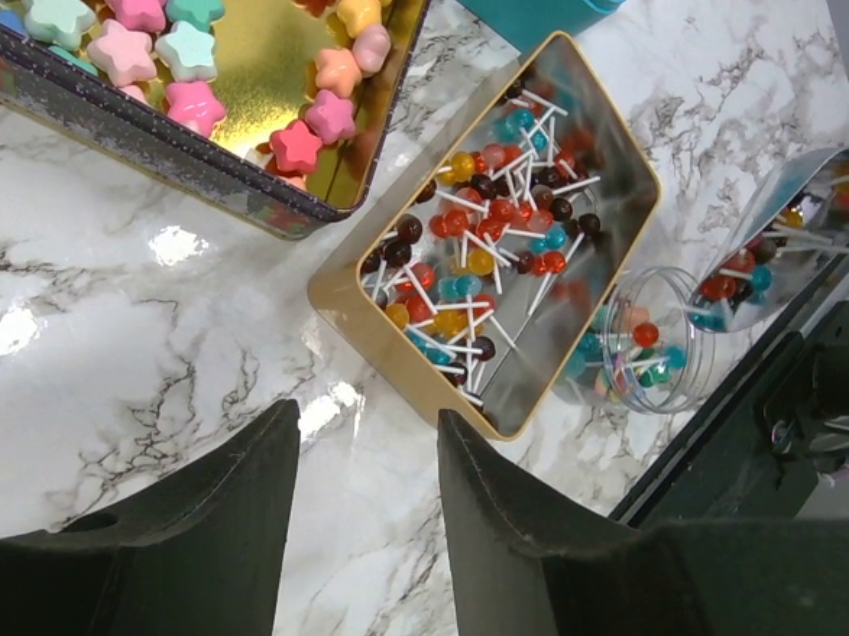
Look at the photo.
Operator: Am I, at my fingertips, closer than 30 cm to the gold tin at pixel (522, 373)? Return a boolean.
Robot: true
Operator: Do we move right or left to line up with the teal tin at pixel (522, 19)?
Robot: right
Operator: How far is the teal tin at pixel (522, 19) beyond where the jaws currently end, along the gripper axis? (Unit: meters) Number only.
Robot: 0.269
